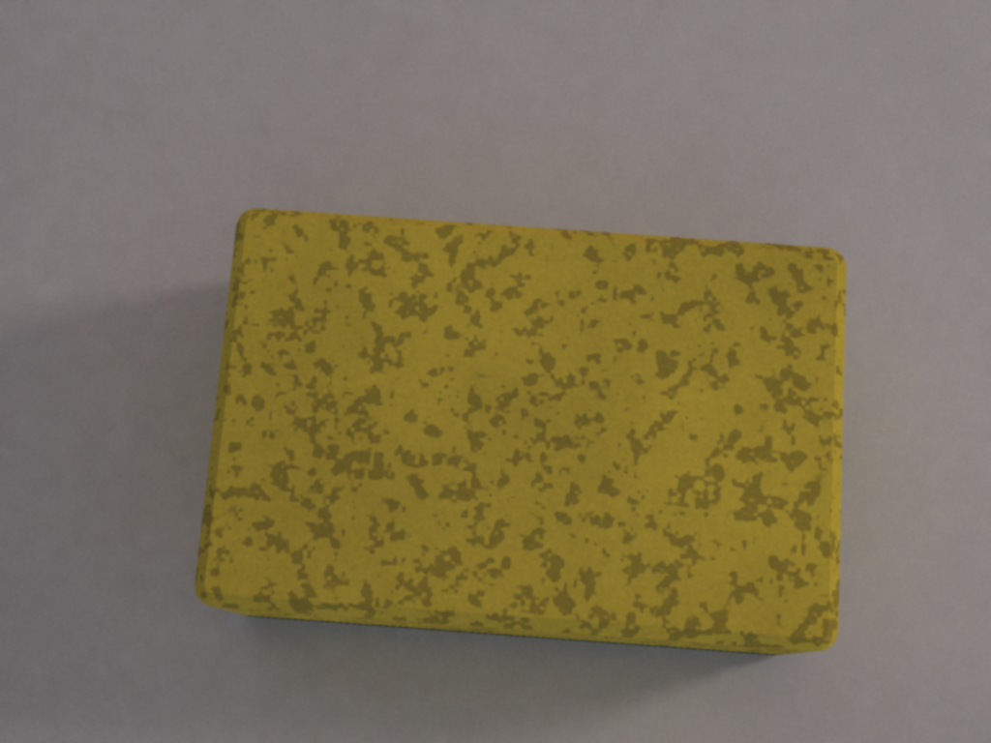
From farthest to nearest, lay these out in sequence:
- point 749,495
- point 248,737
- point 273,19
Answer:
point 273,19, point 248,737, point 749,495

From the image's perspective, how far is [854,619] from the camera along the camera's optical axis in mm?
268

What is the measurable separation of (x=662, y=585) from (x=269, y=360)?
7.4 cm

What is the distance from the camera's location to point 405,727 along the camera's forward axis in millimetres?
264

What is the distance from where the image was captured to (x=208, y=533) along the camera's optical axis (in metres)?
0.232

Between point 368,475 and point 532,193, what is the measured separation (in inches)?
3.11

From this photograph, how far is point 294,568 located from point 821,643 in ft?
0.278

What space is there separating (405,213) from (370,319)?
5.1 centimetres

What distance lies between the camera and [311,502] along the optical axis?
0.763 ft

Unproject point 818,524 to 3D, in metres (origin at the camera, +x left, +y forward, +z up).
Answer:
(-0.052, 0.232, -0.025)

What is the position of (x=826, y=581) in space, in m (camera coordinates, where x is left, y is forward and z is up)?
(-0.053, 0.230, -0.034)

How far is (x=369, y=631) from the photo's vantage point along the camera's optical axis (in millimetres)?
267

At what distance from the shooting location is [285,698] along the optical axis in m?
0.265

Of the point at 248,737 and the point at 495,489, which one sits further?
the point at 248,737

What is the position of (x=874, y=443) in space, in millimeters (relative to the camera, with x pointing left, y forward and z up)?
(-72, 275, -14)

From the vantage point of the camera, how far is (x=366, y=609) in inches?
9.04

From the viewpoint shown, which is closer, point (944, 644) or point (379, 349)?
point (379, 349)

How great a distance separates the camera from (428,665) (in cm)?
26.6

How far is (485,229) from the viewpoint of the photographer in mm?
243

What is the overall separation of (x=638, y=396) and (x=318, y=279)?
5.7 cm

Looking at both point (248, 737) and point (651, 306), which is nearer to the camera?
point (651, 306)

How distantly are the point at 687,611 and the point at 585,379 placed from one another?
41 mm

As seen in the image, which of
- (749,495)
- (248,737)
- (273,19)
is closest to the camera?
(749,495)
